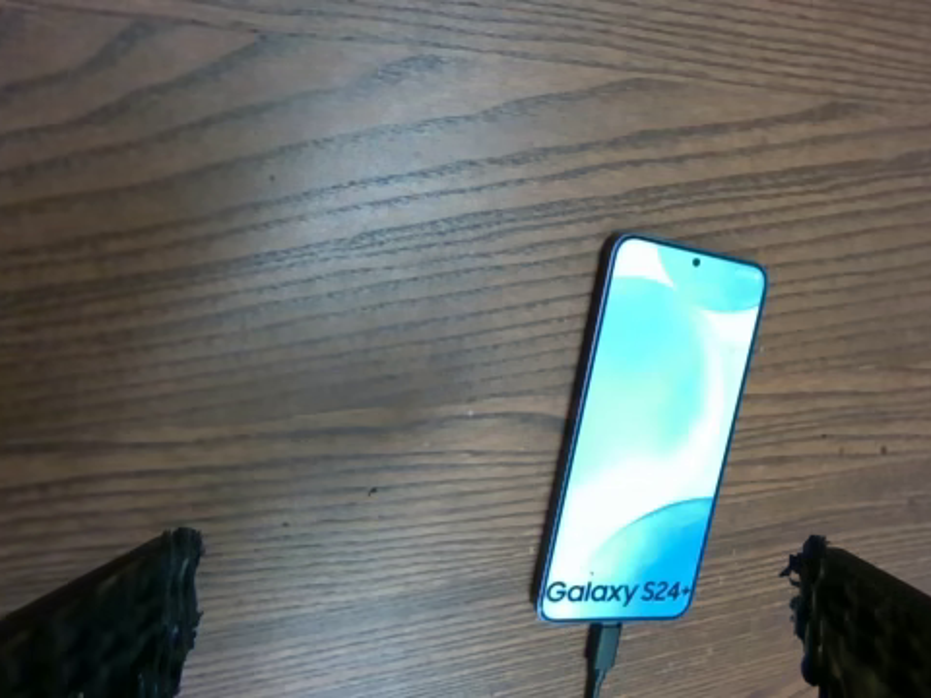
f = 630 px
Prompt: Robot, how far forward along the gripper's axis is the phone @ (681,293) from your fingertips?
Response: approx. 16.0 cm

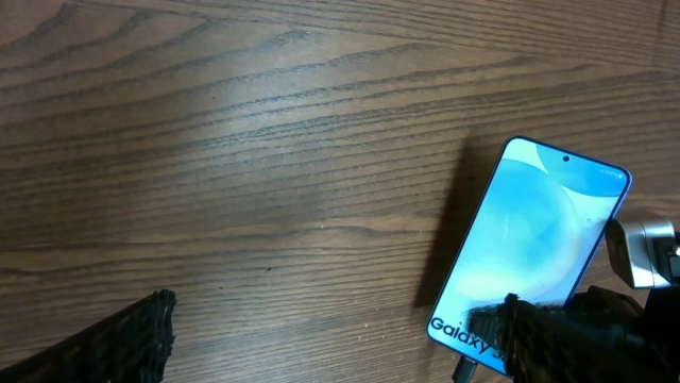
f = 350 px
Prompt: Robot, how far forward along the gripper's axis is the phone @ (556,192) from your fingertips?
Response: approx. 13.1 cm

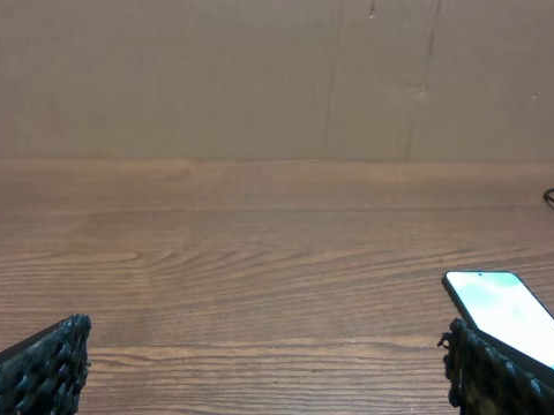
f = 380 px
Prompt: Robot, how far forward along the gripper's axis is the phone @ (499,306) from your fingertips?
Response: approx. 19.7 cm

